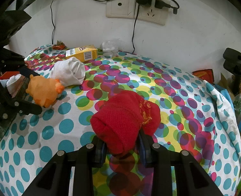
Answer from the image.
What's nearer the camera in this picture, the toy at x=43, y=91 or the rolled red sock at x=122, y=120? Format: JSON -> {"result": "rolled red sock"}
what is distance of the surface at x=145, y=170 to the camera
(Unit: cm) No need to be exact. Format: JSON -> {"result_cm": 9}
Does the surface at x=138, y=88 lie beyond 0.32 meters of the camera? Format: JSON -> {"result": false}
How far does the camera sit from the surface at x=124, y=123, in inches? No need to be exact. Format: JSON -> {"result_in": 3}
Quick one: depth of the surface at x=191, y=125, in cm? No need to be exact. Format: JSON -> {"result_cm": 13}
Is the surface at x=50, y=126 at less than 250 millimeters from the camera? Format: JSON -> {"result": true}
